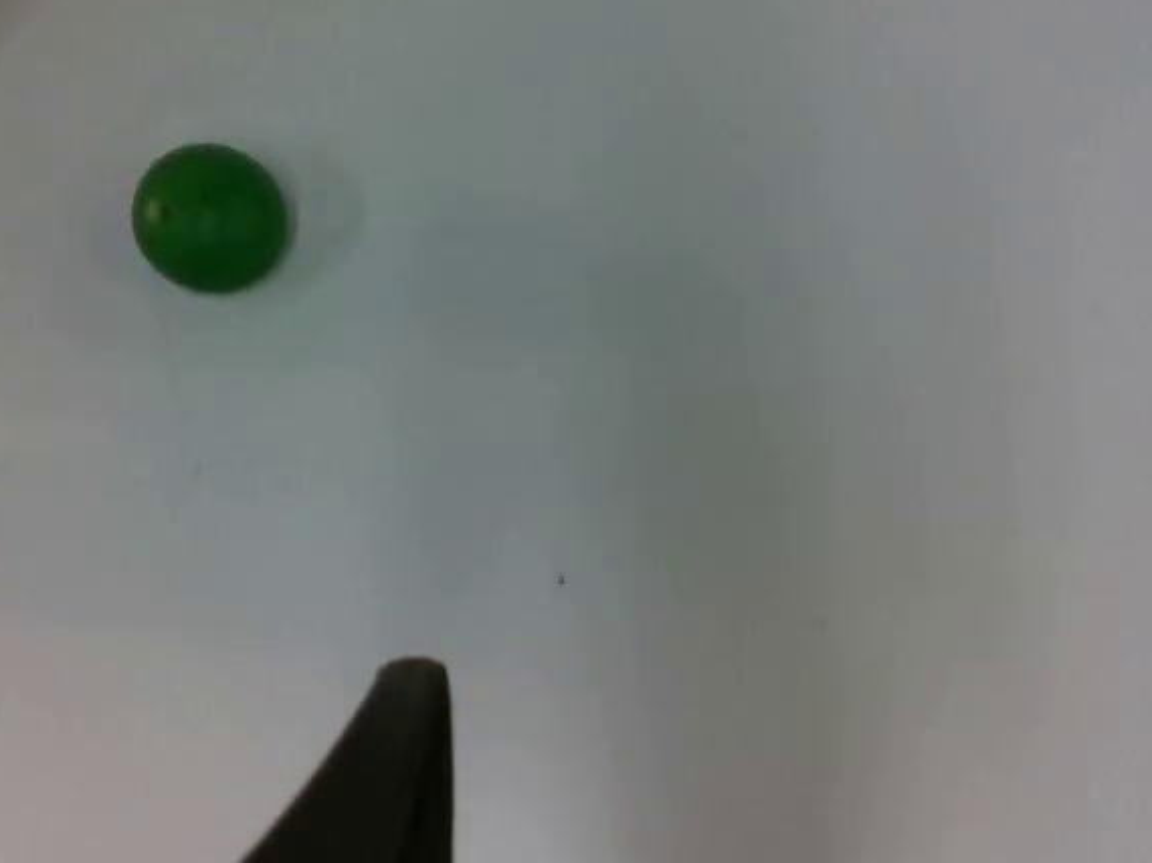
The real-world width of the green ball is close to 1.8 in.
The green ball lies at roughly 13.8 in from the camera.
